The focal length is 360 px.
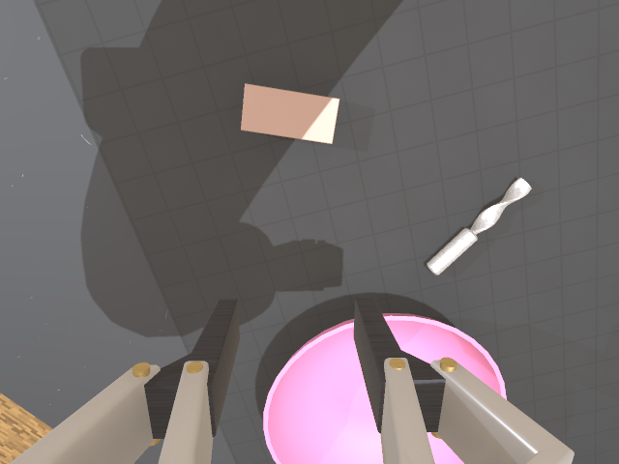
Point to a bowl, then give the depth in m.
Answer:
(337, 397), 0.281 m

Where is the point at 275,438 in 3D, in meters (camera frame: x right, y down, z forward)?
(-0.024, 0.142, 0.251)

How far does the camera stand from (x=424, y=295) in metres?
0.26

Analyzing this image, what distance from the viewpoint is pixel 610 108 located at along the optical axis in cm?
22.3

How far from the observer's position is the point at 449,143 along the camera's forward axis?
226 millimetres

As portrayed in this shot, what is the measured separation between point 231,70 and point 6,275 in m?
0.20

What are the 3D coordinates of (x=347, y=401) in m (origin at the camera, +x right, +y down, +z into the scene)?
(0.030, 0.132, 0.282)

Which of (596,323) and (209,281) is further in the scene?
(596,323)

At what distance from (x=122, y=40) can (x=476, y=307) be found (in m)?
0.28

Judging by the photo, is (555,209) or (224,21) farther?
(555,209)

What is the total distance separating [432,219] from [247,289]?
0.13 meters

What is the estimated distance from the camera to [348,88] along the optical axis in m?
0.21

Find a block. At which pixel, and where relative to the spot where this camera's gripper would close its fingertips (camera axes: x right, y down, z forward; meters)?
(289, 113), offset (-0.006, -0.102, 0.052)

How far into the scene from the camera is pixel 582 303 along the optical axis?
26.6 centimetres

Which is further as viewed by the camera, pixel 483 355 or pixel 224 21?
pixel 483 355

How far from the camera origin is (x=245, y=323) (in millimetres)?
261

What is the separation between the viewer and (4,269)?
0.24 meters

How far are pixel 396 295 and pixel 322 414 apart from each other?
0.11 meters

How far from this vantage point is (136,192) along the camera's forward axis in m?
0.23
